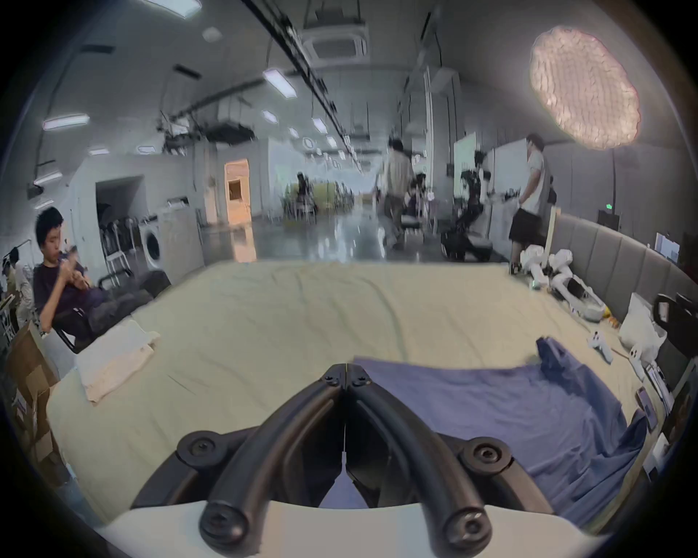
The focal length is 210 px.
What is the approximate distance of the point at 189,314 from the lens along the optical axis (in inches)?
20.52

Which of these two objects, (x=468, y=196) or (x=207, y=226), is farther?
(x=207, y=226)

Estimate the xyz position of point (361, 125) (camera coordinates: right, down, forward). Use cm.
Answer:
(42.5, -530.5, 577.5)

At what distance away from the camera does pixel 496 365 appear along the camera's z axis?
34.3cm

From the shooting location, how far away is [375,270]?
2.801 ft

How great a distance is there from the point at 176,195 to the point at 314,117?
5.425 metres

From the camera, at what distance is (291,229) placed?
15.454 feet

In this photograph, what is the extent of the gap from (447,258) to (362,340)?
254.3cm

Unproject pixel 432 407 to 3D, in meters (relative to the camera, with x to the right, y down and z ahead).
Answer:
(0.136, 0.210, 0.280)

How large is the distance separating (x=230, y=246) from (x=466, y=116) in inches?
286.41

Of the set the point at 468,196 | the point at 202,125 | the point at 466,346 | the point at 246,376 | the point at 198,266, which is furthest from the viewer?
the point at 202,125

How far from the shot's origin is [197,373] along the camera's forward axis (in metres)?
0.321

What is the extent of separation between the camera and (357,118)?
565.3 cm

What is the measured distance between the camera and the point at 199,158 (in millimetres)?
4863

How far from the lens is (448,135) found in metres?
4.421

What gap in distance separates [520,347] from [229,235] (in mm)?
5481

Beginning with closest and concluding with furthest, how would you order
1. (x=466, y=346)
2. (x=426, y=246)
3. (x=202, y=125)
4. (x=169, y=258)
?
(x=466, y=346) < (x=169, y=258) < (x=426, y=246) < (x=202, y=125)

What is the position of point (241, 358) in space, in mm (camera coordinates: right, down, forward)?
(-229, 168, 380)

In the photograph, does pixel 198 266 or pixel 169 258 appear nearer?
pixel 169 258

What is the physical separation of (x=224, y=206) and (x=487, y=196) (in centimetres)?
740.4

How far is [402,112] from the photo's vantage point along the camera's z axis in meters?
5.245

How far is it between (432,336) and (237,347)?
45.4 cm

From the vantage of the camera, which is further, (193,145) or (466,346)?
(193,145)
